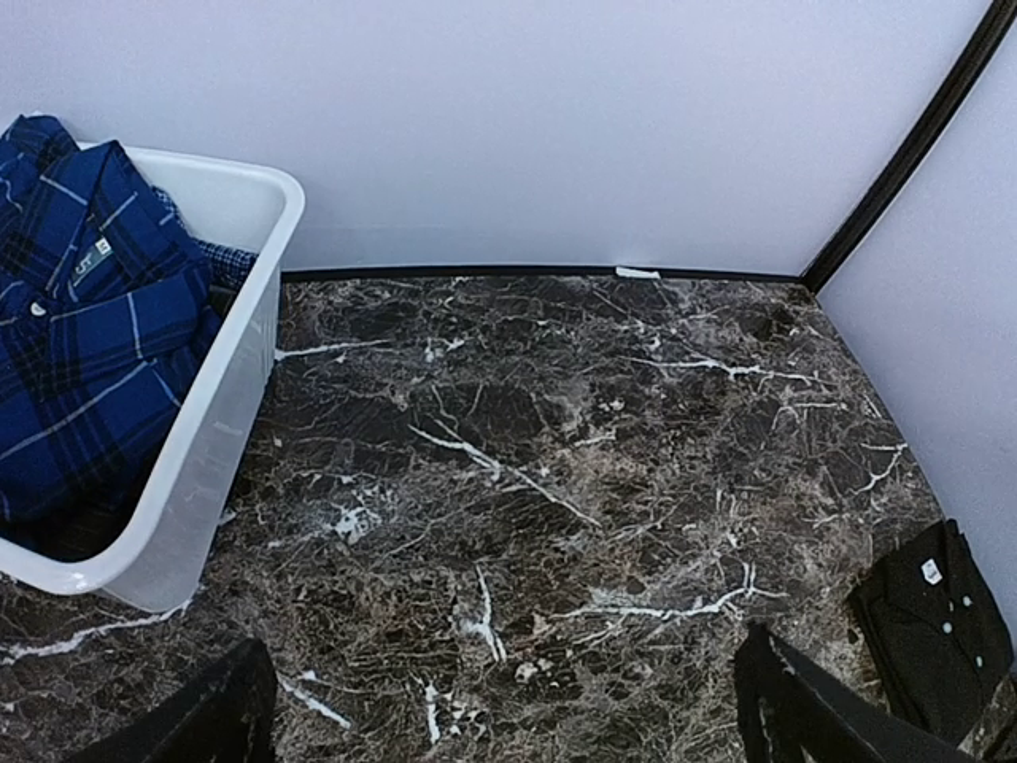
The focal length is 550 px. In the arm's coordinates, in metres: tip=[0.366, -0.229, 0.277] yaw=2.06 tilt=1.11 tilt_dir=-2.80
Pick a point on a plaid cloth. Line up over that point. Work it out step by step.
Plaid cloth: pixel (107, 321)
Spot straight below the gripper: (391, 724)
Gap right in the image ~ -0.214 m
Gap up in the image ~ 0.193 m
Image right, in the arm's axes = (cos(yaw), sin(yaw)) = (cos(2.06), sin(2.06)) = (-0.470, 0.883)
Image up, in the arm's axes = (-sin(yaw), cos(yaw)) = (-0.883, -0.470)
Move = gap right * image right + gap up * image up = -0.214 * (-0.470, 0.883) + 0.193 * (-0.883, -0.470) = (-0.070, -0.280) m
New position = tip + move = (0.366, -0.229) + (-0.070, -0.280) = (0.296, -0.509) m
Distance to move = sqrt((-0.070)**2 + (-0.280)**2) = 0.289 m
Lined up already (within 0.02 m)? 0.289 >= 0.02, so no
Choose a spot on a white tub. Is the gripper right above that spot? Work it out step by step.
White tub: pixel (239, 205)
Spot straight below the gripper: (391, 724)
Gap right in the image ~ -0.148 m
Gap up in the image ~ 0.280 m
Image right, in the arm's axes = (cos(yaw), sin(yaw)) = (cos(2.06), sin(2.06)) = (-0.470, 0.883)
Image up, in the arm's axes = (-sin(yaw), cos(yaw)) = (-0.883, -0.470)
Move = gap right * image right + gap up * image up = -0.148 * (-0.470, 0.883) + 0.280 * (-0.883, -0.470) = (-0.178, -0.262) m
New position = tip + move = (0.366, -0.229) + (-0.178, -0.262) = (0.188, -0.491) m
Distance to move = sqrt((-0.178)**2 + (-0.262)**2) = 0.317 m
Lined up (within 0.02 m)? 0.317 >= 0.02, so no
